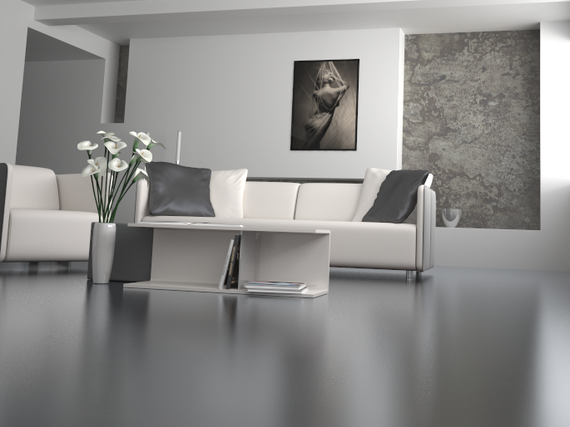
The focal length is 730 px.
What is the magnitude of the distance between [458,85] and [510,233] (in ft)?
5.53

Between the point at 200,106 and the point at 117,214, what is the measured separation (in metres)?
1.58

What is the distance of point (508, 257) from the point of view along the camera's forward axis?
720 cm

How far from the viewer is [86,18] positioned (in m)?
7.40

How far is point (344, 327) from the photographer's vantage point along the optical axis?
243cm

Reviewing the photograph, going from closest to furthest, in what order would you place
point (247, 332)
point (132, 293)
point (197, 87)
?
point (247, 332)
point (132, 293)
point (197, 87)

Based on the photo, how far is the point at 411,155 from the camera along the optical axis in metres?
7.82

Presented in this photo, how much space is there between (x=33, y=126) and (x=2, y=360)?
25.8 feet

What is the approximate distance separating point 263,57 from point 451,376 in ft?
22.5

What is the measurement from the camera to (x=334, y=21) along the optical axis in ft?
24.6

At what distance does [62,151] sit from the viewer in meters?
8.94

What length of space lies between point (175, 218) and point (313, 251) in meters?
2.17

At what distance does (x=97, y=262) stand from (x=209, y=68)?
4.85 metres

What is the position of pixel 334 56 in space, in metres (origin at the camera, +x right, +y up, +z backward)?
(0.53, 1.72, -7.86)

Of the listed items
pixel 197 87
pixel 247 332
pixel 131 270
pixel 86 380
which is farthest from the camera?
pixel 197 87

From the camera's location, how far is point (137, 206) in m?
5.76

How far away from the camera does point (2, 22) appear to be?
7143 millimetres

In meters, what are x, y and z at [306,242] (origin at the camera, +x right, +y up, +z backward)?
(0.11, -0.14, -3.76)

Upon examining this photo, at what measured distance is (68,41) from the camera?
811cm

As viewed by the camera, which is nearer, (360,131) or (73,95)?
(360,131)

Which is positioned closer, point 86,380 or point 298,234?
point 86,380

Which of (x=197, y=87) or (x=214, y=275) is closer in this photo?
(x=214, y=275)

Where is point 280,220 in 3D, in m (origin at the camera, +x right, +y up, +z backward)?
(-0.03, -0.05, -5.45)
